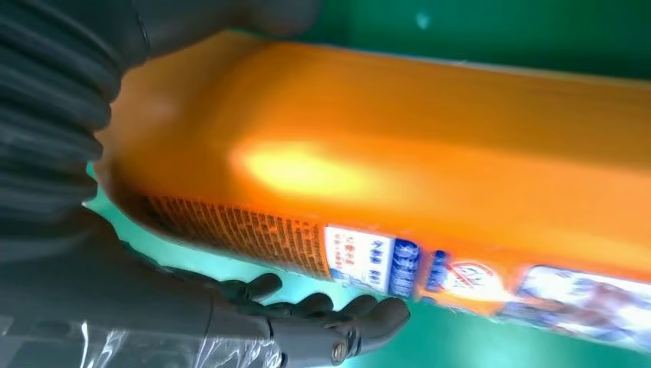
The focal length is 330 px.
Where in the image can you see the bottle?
(400, 169)

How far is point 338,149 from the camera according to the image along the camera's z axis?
0.279 feet
